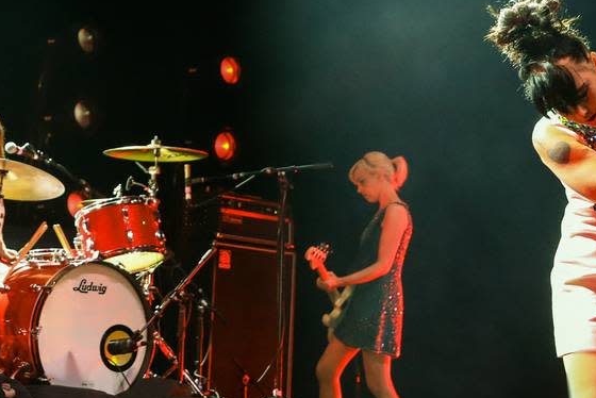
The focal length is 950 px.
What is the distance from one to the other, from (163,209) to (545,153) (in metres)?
5.81

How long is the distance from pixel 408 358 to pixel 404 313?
43 centimetres

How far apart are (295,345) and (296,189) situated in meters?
1.55

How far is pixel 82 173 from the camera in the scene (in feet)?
28.2

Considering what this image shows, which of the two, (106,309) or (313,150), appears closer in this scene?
(106,309)

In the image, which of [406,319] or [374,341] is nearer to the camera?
[374,341]

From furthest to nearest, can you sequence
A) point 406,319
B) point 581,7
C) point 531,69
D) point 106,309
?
point 406,319 > point 581,7 > point 106,309 > point 531,69

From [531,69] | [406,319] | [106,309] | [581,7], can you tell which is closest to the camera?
[531,69]

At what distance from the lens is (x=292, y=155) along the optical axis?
951 cm

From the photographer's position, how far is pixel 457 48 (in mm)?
8868

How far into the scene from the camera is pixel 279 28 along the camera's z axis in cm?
920

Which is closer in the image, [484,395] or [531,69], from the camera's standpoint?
[531,69]

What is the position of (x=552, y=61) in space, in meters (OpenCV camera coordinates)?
(0.75, -0.40, 2.84)

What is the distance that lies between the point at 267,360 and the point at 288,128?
2710 millimetres

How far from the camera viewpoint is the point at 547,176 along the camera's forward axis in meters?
8.76

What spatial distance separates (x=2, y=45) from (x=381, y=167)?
153 inches

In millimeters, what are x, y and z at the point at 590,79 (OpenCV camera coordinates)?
(859, -351, 2839)

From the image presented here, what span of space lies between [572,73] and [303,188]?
6847 mm

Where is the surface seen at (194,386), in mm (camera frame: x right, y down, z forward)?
(-638, 1155, 5794)

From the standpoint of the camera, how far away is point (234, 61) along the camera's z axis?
362 inches

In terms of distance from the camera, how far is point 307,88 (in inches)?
370

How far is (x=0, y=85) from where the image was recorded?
8336 millimetres

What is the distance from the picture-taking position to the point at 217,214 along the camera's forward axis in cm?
760
